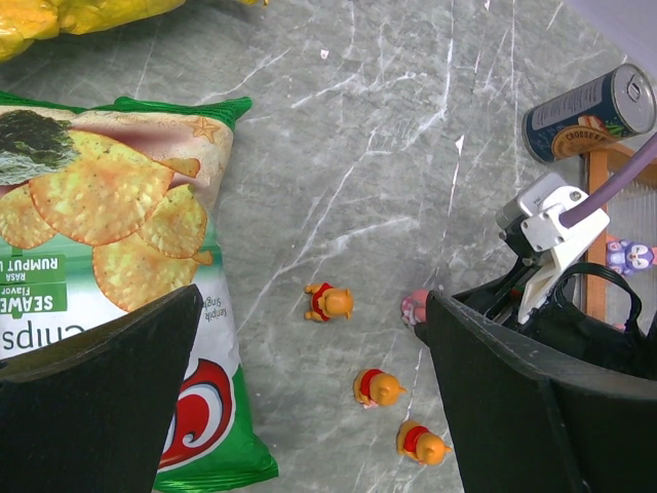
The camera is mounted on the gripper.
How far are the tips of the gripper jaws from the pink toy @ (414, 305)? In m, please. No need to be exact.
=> Approx. 0.26 m.
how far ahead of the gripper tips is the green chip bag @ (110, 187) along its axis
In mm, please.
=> Approx. 81 mm.
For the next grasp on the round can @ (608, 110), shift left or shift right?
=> Right.
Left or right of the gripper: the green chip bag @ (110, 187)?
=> Left.
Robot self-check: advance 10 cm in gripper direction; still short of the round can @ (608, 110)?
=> Yep.
